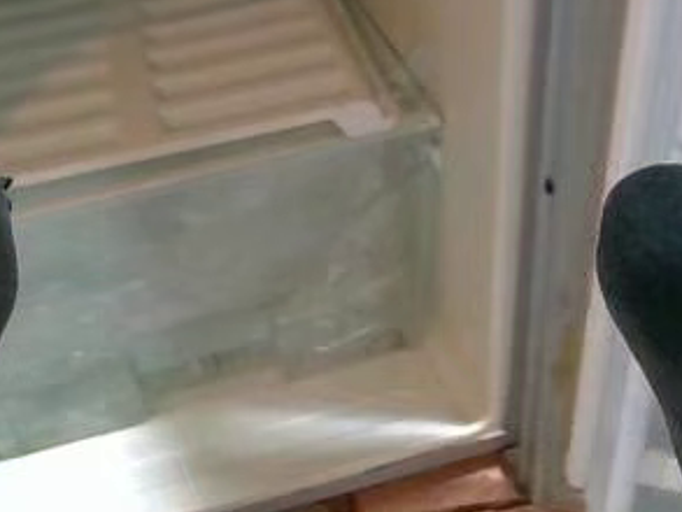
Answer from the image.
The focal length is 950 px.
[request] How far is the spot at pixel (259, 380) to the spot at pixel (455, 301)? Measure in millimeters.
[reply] around 162 mm
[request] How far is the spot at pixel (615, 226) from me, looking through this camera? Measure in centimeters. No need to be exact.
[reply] around 10 cm
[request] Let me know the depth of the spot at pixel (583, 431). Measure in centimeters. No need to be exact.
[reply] around 54 cm
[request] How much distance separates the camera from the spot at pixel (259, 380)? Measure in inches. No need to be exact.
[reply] around 29 in
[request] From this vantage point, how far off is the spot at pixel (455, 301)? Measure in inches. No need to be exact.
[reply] around 27 in
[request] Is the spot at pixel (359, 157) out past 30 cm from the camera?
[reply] yes
